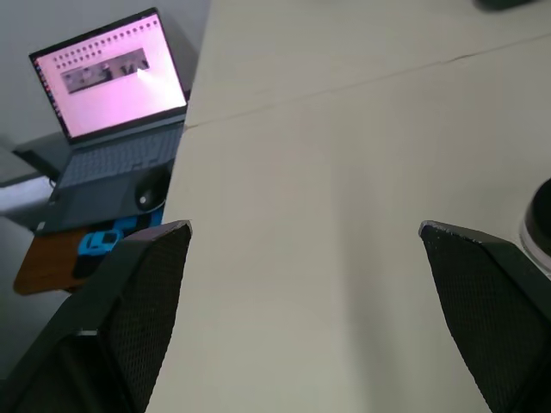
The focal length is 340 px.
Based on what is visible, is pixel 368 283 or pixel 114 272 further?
pixel 368 283

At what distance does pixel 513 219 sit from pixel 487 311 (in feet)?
0.527

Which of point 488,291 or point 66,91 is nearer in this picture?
point 488,291

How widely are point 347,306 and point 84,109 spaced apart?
0.887 metres

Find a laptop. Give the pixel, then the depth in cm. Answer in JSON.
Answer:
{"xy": [112, 81], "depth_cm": 80.0}

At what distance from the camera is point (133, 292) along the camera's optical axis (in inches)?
2.52

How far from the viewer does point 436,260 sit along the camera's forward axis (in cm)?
9.3

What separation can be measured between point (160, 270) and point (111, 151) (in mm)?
880

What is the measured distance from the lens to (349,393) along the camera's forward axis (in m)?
0.178

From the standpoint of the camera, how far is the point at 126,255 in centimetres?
7.0

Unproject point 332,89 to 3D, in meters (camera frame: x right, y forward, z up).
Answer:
(0.056, 0.341, 0.115)

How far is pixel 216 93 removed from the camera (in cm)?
41.5

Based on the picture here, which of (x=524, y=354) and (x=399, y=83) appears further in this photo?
(x=399, y=83)

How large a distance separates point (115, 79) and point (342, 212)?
75.8 cm

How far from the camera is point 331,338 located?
0.199 m

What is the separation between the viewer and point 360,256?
22.4 centimetres

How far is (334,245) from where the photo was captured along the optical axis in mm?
236

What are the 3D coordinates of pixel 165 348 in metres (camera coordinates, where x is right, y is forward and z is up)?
(-0.026, 0.079, -0.034)
